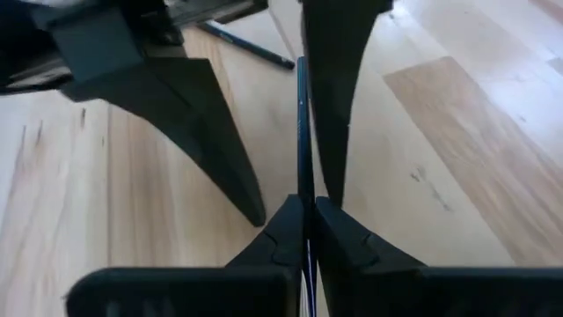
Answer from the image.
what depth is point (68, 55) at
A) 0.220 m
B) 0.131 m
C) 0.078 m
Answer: C
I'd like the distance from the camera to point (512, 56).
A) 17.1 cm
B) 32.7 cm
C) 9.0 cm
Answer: A
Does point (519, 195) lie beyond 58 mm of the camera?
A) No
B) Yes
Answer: B
